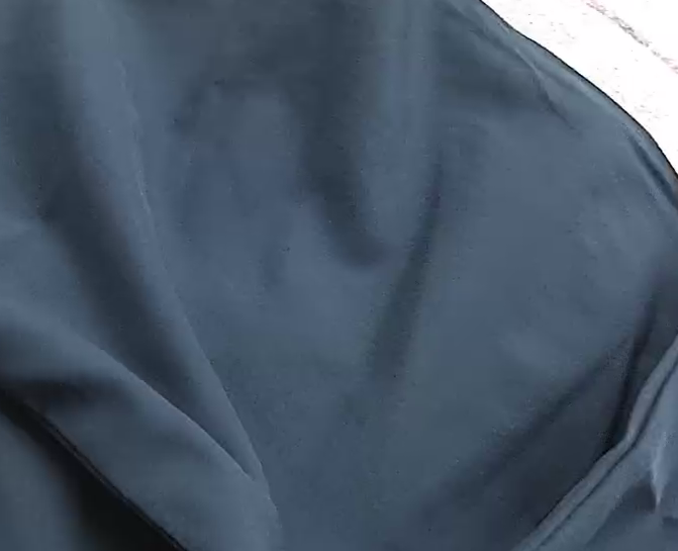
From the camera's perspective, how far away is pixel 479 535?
0.450 feet

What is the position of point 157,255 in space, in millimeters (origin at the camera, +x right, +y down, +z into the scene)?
(-42, -6, 141)

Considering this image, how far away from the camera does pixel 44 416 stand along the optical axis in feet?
0.389

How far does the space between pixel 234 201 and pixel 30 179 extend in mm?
55

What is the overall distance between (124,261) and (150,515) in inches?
2.33

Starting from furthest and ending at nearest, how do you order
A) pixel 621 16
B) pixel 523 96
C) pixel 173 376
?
pixel 621 16 > pixel 523 96 > pixel 173 376

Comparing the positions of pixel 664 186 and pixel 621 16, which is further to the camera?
pixel 621 16

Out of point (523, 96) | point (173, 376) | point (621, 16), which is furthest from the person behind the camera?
point (621, 16)

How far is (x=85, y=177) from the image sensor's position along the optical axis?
147 mm

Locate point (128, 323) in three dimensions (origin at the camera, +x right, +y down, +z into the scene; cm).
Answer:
(-4.7, 0.9, 13.3)

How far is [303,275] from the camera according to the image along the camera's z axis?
15.6 centimetres

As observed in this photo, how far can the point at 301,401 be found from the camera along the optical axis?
0.142 metres

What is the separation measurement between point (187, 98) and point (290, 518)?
12.2 centimetres

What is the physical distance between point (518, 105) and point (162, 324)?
137mm

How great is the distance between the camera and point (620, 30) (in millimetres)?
277

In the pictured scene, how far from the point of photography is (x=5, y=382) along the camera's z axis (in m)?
0.121

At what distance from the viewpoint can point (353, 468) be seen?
13.8 centimetres

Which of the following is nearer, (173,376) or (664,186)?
(173,376)

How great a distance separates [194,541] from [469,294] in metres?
0.093

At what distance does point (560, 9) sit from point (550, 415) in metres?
0.215

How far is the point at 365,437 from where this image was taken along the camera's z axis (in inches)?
5.55

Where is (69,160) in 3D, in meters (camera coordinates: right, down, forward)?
(-0.067, -0.033, 0.149)

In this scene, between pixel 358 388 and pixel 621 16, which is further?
pixel 621 16
